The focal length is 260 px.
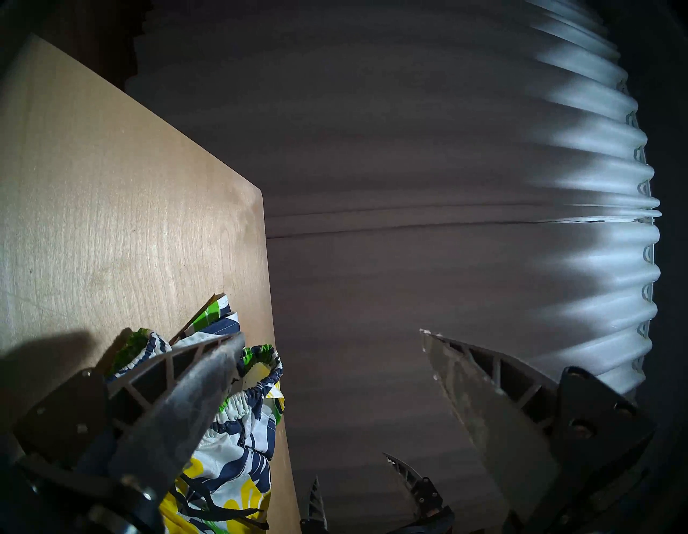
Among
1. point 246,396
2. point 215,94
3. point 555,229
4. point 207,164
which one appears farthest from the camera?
point 555,229

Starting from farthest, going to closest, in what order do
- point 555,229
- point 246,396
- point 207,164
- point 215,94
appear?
1. point 555,229
2. point 215,94
3. point 207,164
4. point 246,396

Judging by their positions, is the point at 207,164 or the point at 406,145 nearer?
the point at 207,164

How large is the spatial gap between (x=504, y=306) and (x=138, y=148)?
126.7 cm

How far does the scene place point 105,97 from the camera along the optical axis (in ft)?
0.435

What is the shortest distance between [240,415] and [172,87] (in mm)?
1287

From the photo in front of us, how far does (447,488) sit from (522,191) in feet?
4.727

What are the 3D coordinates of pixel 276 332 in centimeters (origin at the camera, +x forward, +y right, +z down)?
(103.8, -24.8, 27.2)

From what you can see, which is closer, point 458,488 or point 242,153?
point 242,153

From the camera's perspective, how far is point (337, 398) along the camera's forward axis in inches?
41.75

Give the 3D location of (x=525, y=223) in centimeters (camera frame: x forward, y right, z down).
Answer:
(104.4, 80.0, -17.8)

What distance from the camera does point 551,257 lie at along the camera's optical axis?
3.463 feet

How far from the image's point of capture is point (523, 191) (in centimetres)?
102.6

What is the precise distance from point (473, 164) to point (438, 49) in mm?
510

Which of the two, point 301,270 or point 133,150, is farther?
point 301,270

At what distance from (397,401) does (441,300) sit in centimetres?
46.8

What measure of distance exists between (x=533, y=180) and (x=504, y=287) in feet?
1.574

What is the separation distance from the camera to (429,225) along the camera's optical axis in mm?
1026

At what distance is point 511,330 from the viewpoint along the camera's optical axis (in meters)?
1.073

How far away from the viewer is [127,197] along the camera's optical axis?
0.164m

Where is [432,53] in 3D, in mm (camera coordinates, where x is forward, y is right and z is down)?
(956, 390, -876)

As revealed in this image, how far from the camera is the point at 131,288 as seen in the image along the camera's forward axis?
0.165 m

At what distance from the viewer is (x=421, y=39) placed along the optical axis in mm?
949
